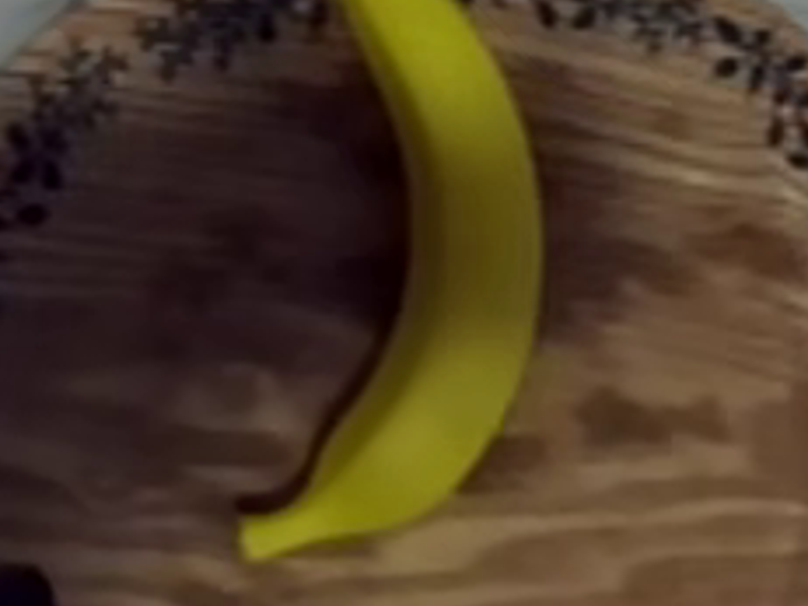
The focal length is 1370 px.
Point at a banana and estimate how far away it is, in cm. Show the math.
Location: (410, 436)
Opposite edges: (372, 529), (456, 3)
Apparent size = √((456 − 372)² + (529 − 3)²) = 533 px
Physical size ≈ 12.5 cm
Distance from the camera = focal length × physical size ÷ apparent size = 1370 × 12.5 ÷ 533 = 32.1 cm
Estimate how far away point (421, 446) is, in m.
0.316
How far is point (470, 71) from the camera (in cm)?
30.4
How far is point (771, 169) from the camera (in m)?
0.360
